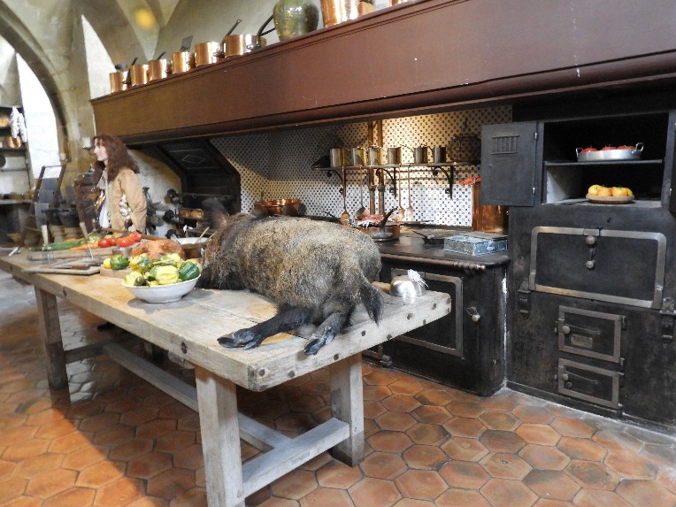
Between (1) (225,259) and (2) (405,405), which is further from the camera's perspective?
(2) (405,405)

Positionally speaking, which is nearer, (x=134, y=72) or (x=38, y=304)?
(x=38, y=304)

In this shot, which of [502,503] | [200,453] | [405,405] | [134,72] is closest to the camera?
[502,503]

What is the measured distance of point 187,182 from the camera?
23.0ft

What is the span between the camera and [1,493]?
101 inches

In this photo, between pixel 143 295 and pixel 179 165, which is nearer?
pixel 143 295

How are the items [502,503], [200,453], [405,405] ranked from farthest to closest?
[405,405], [200,453], [502,503]

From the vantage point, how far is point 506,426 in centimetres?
304

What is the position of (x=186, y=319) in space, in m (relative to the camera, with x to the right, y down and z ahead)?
(-0.67, 0.29, 2.17)

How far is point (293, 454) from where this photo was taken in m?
2.39

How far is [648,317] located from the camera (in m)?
2.82

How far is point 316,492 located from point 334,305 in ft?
3.50

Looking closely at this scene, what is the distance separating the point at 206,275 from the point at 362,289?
107cm

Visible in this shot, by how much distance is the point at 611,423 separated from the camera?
3.02 metres

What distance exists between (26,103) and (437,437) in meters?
13.8

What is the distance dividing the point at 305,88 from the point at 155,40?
420 centimetres

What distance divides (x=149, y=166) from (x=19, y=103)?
8645 millimetres

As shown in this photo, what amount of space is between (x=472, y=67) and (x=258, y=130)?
2.30 m

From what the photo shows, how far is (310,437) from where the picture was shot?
8.29 ft

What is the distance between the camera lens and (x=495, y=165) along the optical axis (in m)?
3.29

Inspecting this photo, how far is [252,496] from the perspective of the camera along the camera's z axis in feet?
8.04

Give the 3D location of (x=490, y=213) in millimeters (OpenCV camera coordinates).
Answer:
(1190, -310, 3831)

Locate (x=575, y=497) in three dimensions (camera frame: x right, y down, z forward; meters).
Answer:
(1.15, 1.18, 2.37)
